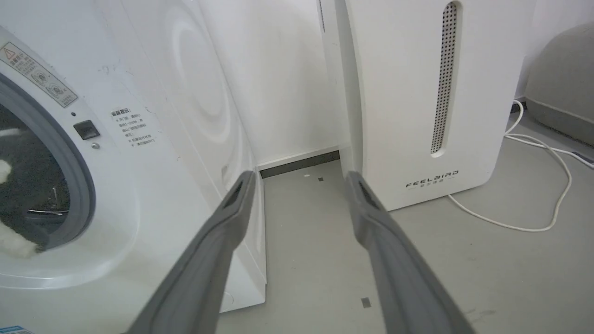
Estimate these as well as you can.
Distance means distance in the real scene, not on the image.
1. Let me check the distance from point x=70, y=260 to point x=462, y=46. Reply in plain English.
Measured point to point, point x=70, y=260 and point x=462, y=46 are 81.4cm apart.
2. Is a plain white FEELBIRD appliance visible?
yep
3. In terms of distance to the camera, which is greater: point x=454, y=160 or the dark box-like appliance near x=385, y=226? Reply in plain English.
The camera can't see the dark box-like appliance from here.
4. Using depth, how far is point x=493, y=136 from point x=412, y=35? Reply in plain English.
A straight line from point x=493, y=136 to point x=412, y=35 would be 35.3cm long.
